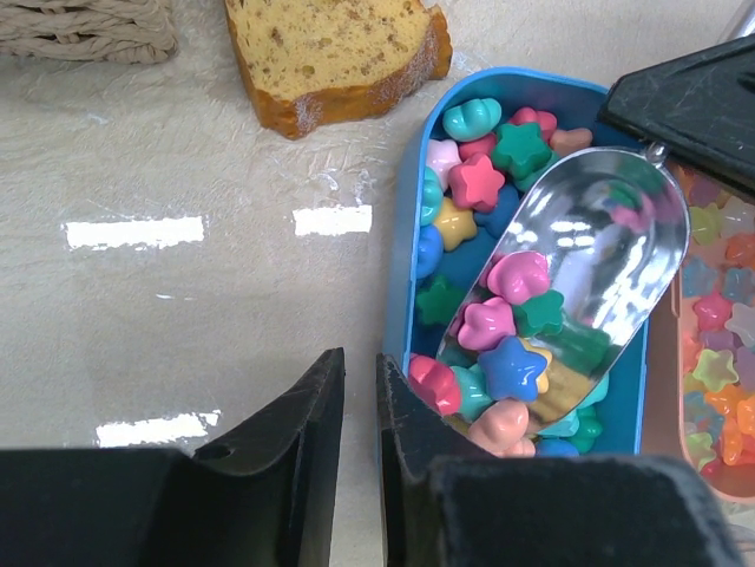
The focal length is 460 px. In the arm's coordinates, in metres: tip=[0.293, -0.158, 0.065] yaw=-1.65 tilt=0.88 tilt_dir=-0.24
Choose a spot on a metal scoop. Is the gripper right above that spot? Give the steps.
Metal scoop: pixel (615, 262)
Spot straight below the gripper: (342, 346)
Gap right in the image ~ 0.092 m
Gap up in the image ~ 0.033 m
Image right, in the arm's axes = (cos(yaw), sin(yaw)) = (cos(-1.65), sin(-1.65)) = (-0.079, -0.997)
Image up, in the arm's axes = (-sin(yaw), cos(yaw)) = (0.997, -0.079)
Move = gap right * image right + gap up * image up = 0.092 * (-0.079, -0.997) + 0.033 * (0.997, -0.079) = (0.026, -0.094) m
New position = tip + move = (0.293, -0.158) + (0.026, -0.094) = (0.319, -0.252) m
Length of the move = sqrt(0.026**2 + (-0.094)**2) = 0.098 m
Lined up (within 0.02 m)? 0.098 >= 0.02, so no
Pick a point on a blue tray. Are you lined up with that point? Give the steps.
Blue tray: pixel (575, 100)
Spot straight below the gripper: (342, 346)
Gap right in the image ~ 0.088 m
Gap up in the image ~ 0.098 m
Image right, in the arm's axes = (cos(yaw), sin(yaw)) = (cos(-1.65), sin(-1.65)) = (-0.079, -0.997)
Image up, in the arm's axes = (-sin(yaw), cos(yaw)) = (0.997, -0.079)
Move = gap right * image right + gap up * image up = 0.088 * (-0.079, -0.997) + 0.098 * (0.997, -0.079) = (0.091, -0.095) m
New position = tip + move = (0.293, -0.158) + (0.091, -0.095) = (0.384, -0.253) m
Length of the move = sqrt(0.091**2 + (-0.095)**2) = 0.132 m
Lined up (within 0.02 m)? 0.132 >= 0.02, so no
